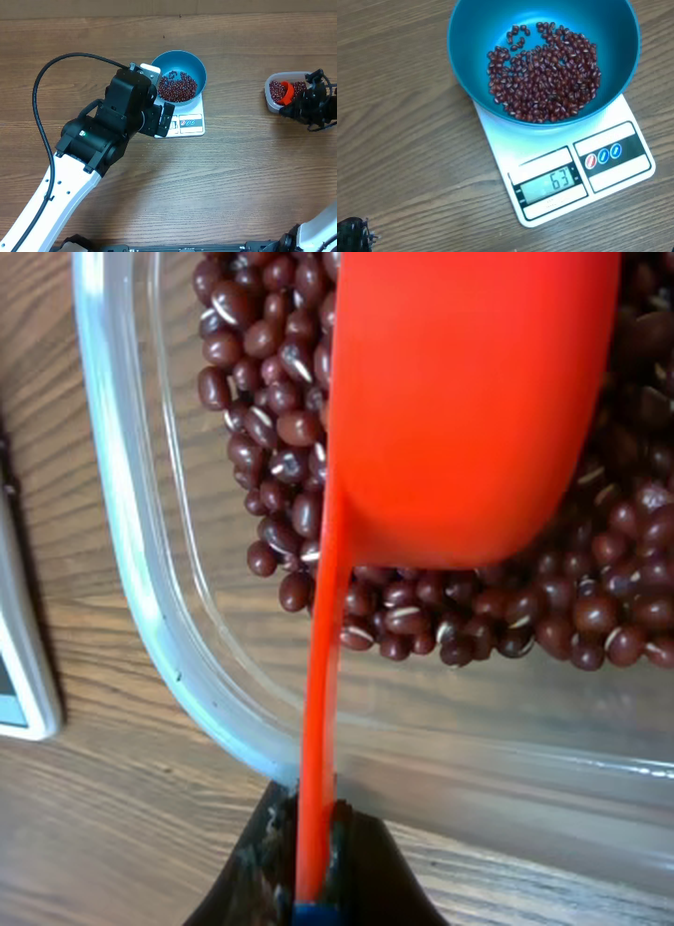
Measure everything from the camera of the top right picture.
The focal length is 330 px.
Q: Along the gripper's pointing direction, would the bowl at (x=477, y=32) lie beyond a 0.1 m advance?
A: Yep.
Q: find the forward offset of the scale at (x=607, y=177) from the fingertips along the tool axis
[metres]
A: 0.203 m along the approach axis.
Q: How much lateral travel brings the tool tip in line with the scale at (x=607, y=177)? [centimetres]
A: Just about 8.2 cm to the right.
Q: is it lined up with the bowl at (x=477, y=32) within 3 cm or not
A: Nope.
